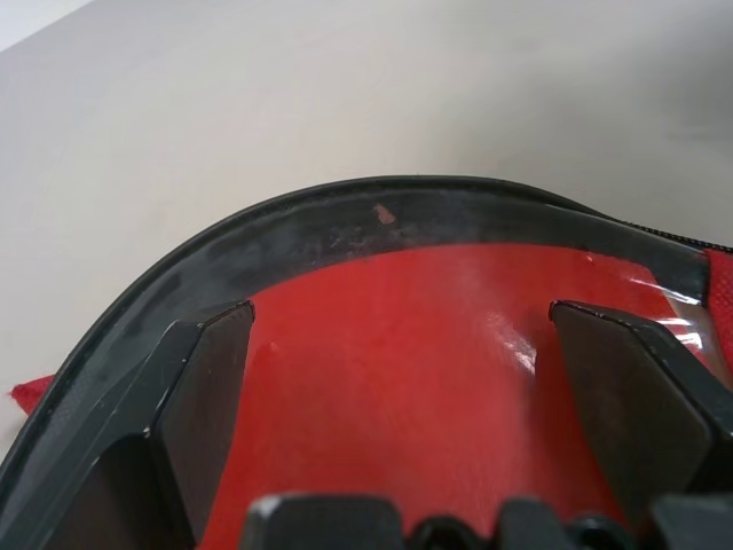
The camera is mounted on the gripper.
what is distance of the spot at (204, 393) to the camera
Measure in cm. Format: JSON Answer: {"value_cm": 7.3}
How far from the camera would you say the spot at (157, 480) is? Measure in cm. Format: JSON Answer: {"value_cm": 6.1}
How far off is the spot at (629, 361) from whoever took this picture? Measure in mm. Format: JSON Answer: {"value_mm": 75}
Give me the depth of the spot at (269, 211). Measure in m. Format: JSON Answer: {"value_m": 0.145}
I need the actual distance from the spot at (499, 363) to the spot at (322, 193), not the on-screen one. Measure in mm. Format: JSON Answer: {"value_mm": 79}
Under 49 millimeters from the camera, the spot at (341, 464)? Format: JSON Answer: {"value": false}
